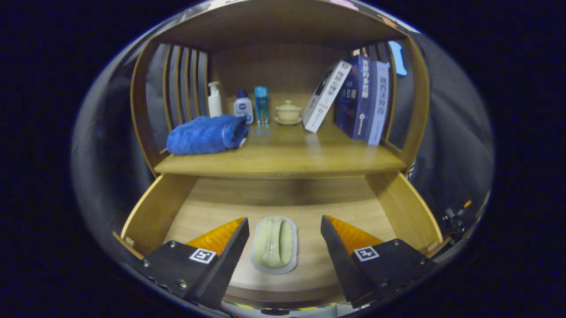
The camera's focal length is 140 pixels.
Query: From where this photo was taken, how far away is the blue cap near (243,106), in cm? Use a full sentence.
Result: The blue cap near (243,106) is at a depth of 40.5 centimetres.
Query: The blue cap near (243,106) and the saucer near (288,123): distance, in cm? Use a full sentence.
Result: Measured point to point, the blue cap near (243,106) and the saucer near (288,123) are 15.4 centimetres apart.
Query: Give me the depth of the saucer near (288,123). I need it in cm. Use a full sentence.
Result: From the lens, the saucer near (288,123) is about 41.3 centimetres away.
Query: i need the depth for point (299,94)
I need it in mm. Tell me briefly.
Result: The distance between the lens and point (299,94) is 452 millimetres.
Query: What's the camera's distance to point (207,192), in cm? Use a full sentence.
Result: In this image, the depth of point (207,192) is roughly 32.3 centimetres.
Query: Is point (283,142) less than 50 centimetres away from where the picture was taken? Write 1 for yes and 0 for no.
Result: 1
